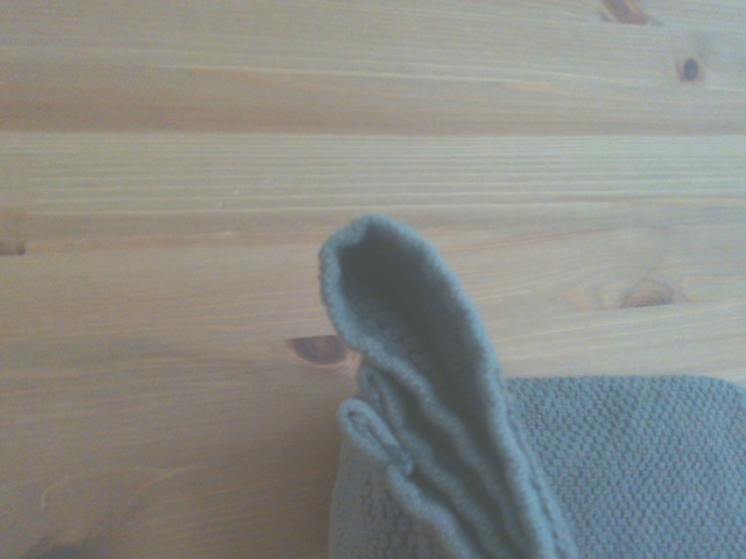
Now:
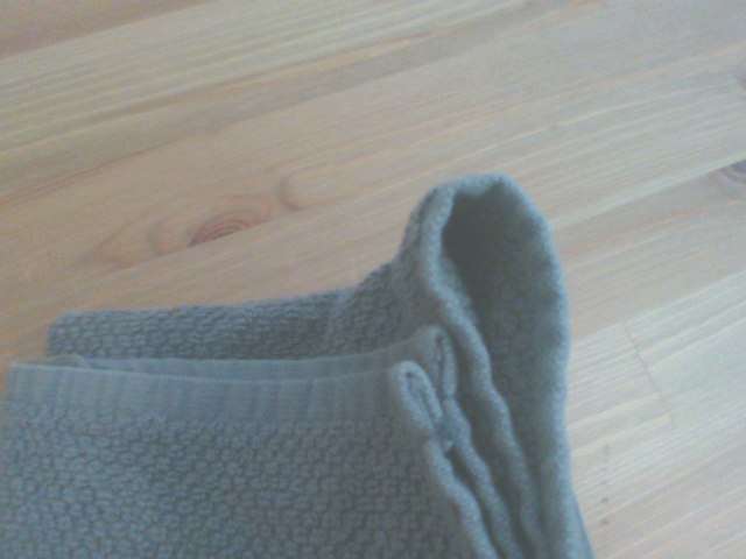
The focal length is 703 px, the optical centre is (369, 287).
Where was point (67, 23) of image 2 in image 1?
[548, 125]
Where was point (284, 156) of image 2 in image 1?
[682, 260]
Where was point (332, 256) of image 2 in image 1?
[711, 342]
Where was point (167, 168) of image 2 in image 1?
[607, 247]
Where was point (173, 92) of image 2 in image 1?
[612, 194]
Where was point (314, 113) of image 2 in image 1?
[701, 235]
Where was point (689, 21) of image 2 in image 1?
out of view
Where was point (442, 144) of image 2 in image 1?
out of view
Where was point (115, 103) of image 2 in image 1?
[577, 191]
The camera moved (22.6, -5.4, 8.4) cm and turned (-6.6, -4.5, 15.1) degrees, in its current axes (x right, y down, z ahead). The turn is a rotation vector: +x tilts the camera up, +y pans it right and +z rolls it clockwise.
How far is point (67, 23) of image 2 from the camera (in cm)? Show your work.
Match in image 1: (548, 125)
Lens distortion: small
With the camera's turn undone = (548, 125) rotated by (6.6, 4.5, -15.1) degrees = (553, -18)
Shift in x = 553 - 67 = 486 px
Pixels from centre = 553 - 369 = 184 px
Depth = (focal length × move right - pixels from centre × move ahead) / shift = (703 × 22.6 - 184 × 8.4) / 486 = (15887.8 - 1545.6) / 486 = 14342.2 / 486 = 29.5 cm
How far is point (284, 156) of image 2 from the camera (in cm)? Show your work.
Match in image 1: (682, 260)
Lens distortion: small
With the camera's turn undone = (682, 260) rotated by (6.6, 4.5, -15.1) degrees = (727, 83)
Shift in x = 727 - 284 = 443 px
Pixels from centre = 727 - 369 = 358 px
Depth = (focal length × move right - pixels from centre × move ahead) / shift = (703 × 22.6 - 358 × 8.4) / 443 = (15887.8 - 3007.2) / 443 = 12880.6 / 443 = 29.1 cm
